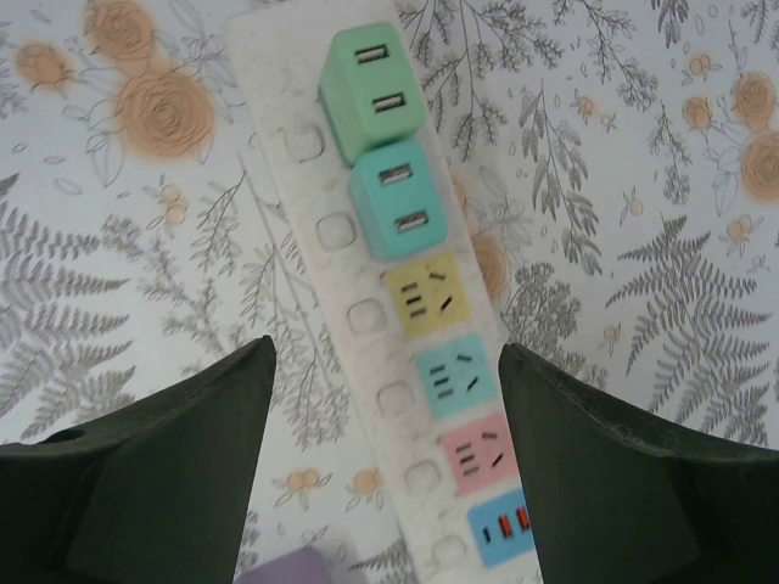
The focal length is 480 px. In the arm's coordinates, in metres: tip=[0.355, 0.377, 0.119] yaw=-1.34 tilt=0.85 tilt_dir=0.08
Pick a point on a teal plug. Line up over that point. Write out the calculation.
Teal plug: pixel (393, 191)
Where the gripper would land: (361, 326)
Gap right in the picture ~ 0.007 m
Gap up in the picture ~ 0.054 m
Picture right, in the arm's axes = (cos(yaw), sin(yaw)) = (cos(-1.34), sin(-1.34)) = (0.229, -0.973)
Picture up, in the arm's axes = (-sin(yaw), cos(yaw)) = (0.973, 0.229)
Move = gap right * picture right + gap up * picture up = 0.007 * (0.229, -0.973) + 0.054 * (0.973, 0.229) = (0.054, 0.006) m
Target = tip + move = (0.355, 0.377) + (0.054, 0.006) = (0.409, 0.383) m
Length of the move = sqrt(0.054**2 + 0.006**2) = 0.054 m
Lined up before the move (within 0.02 m)? 0.054 >= 0.02, so no
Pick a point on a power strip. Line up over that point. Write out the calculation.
Power strip: pixel (444, 455)
Where the gripper would land: (361, 326)
Gap right in the picture ~ 0.041 m
Gap up in the picture ~ -0.064 m
Picture right, in the arm's axes = (cos(yaw), sin(yaw)) = (cos(-1.34), sin(-1.34)) = (0.229, -0.973)
Picture up, in the arm's axes = (-sin(yaw), cos(yaw)) = (0.973, 0.229)
Move = gap right * picture right + gap up * picture up = 0.041 * (0.229, -0.973) + (-0.064) * (0.973, 0.229) = (-0.053, -0.055) m
Target = tip + move = (0.355, 0.377) + (-0.053, -0.055) = (0.302, 0.322) m
Length of the move = sqrt((-0.053)**2 + (-0.055)**2) = 0.076 m
Lined up before the move (within 0.02 m)? 0.076 >= 0.02, so no
